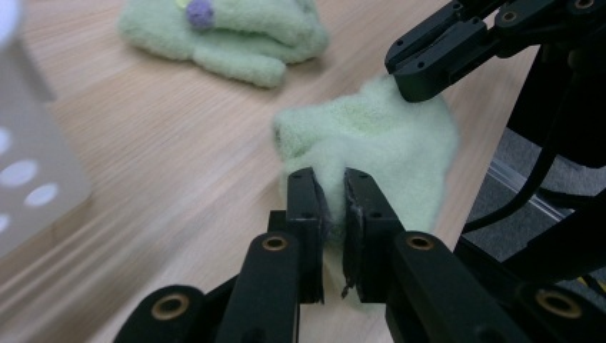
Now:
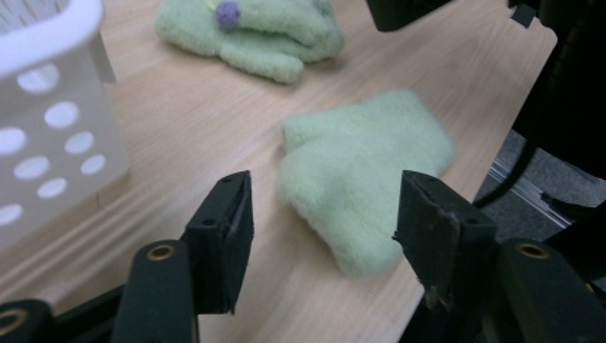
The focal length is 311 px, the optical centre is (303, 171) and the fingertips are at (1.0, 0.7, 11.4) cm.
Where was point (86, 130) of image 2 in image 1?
[25, 158]
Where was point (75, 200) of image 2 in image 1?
[25, 235]
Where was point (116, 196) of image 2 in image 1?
[76, 227]
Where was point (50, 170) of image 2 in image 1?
out of view
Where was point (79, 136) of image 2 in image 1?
[17, 165]
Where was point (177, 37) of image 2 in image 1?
[144, 41]
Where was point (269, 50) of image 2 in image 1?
[247, 52]
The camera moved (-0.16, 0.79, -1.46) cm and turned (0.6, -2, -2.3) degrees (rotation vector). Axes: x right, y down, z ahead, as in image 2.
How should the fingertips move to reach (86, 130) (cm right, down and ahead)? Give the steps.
Match in image 1: (25, 158)
Lens distortion: small
Without the rotation = (25, 158) rotated by (-0.6, 2, 2.3) degrees = (45, 151)
Disparity in x = 45 − 86 = -41 px
Pixels from centre = 45 − 303 = -258 px
Depth = (focal length × move right − pixels from centre × move ahead) / disparity = (311 × (-0.16) − (-258) × (-1.46)) / (-41) = (-49.76 − 376.68) / (-41) = -426.44 / (-41) = 10.4 cm
Right of the camera = (x − centre x) × depth / focal length = (86 − 303) × 10.4 / 311 = -7.3 cm
Down from the camera = (y − centre y) × depth / focal length = (130 − 171) × 10.4 / 311 = -1.4 cm
From the fingertips = (right, down, depth) − fingertips = (-7.3, -1.4, 10.4) − (1.0, 0.7, 11.4) = (-8.3, -2.1, -1.0) cm
Would the fingertips close on that exact spot? no
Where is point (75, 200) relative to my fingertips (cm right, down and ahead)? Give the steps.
Match in image 1: (25, 235)
Lens distortion: small
Without the rotation = (25, 235) rotated by (-0.6, 2, 2.3) degrees = (41, 226)
Disparity in x = 41 − 75 = -34 px
Pixels from centre = 41 − 303 = -262 px
Depth = (focal length × move right − pixels from centre × move ahead) / disparity = (311 × (-0.16) − (-262) × (-1.46)) / (-34) = (-49.76 − 382.52) / (-34) = -432.28 / (-34) = 12.7 cm
Right of the camera = (x − centre x) × depth / focal length = (75 − 303) × 12.7 / 311 = -9.3 cm
Down from the camera = (y − centre y) × depth / focal length = (200 − 171) × 12.7 / 311 = 1.2 cm
From the fingertips = (right, down, depth) − fingertips = (-9.3, 1.2, 12.7) − (1.0, 0.7, 11.4) = (-10.3, 0.5, 1.3) cm
Would the fingertips close on that exact spot? no
